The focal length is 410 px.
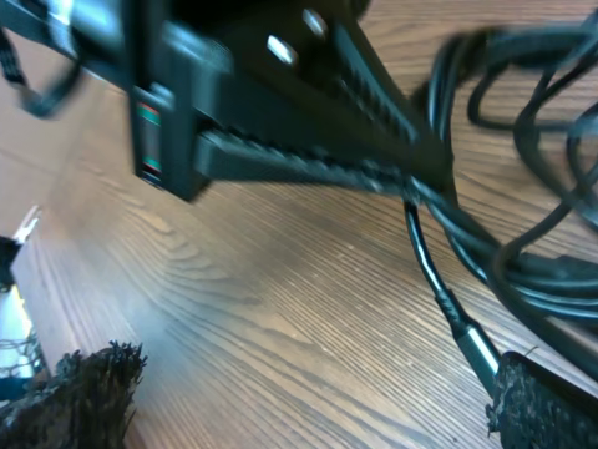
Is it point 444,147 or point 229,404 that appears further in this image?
point 229,404

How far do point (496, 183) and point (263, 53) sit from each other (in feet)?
0.69

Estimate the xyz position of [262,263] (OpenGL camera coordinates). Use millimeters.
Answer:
(-33, -36, -375)

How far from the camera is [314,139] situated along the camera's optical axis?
0.379 ft

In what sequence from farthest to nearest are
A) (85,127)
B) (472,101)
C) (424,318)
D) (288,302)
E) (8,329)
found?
(8,329), (85,127), (288,302), (472,101), (424,318)

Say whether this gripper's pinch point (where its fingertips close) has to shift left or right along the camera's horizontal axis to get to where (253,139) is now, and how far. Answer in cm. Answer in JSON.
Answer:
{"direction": "left", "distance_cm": 1.8}

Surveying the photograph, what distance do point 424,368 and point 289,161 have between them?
18.9 centimetres

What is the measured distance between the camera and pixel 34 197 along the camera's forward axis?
2.616ft

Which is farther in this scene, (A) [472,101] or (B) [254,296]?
(B) [254,296]

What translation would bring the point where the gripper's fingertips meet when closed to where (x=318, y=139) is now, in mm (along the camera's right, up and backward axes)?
(1, 59, -21)

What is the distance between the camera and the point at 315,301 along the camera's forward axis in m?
0.32

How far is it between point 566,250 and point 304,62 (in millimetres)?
194

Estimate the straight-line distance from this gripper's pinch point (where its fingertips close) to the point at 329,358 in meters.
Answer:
0.21

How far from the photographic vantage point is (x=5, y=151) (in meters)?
0.74

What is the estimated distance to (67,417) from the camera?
0.233 feet

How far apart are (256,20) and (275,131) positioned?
1.18 inches

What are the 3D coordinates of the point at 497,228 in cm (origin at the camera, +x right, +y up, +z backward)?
(12.7, -0.3, -25.1)

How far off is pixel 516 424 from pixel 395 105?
0.09 metres

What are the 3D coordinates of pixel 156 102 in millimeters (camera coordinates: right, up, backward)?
(-41, 35, -119)

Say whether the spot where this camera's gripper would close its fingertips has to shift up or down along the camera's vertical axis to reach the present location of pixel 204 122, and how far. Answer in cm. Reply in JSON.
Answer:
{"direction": "up", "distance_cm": 6.4}

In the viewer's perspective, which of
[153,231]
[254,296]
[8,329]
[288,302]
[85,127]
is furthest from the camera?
[8,329]

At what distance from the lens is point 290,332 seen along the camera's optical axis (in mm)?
329

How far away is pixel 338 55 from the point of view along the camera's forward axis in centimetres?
13.0

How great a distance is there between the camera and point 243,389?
1.119 feet

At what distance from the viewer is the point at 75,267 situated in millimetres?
627

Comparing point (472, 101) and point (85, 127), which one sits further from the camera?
point (85, 127)

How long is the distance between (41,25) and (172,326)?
35.2 centimetres
